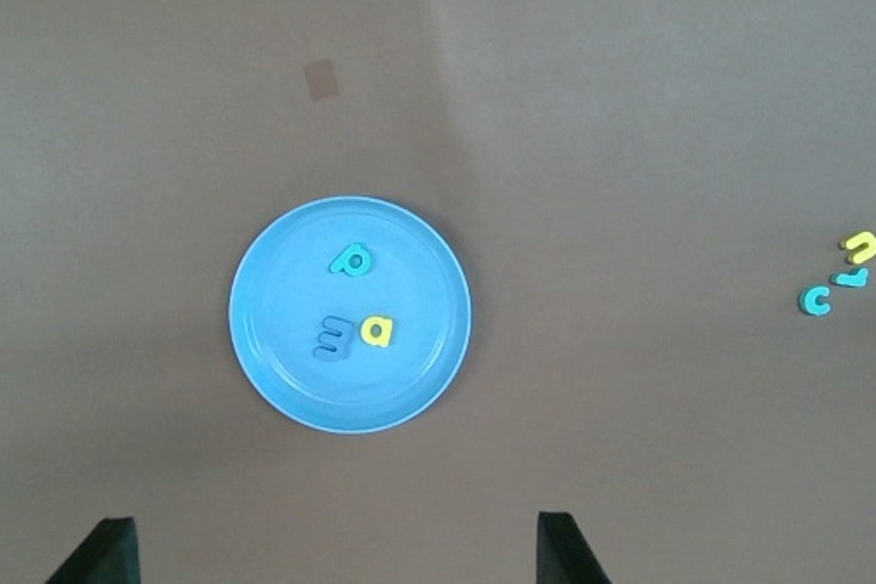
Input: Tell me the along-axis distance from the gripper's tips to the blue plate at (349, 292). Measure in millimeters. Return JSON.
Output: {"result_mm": 405}
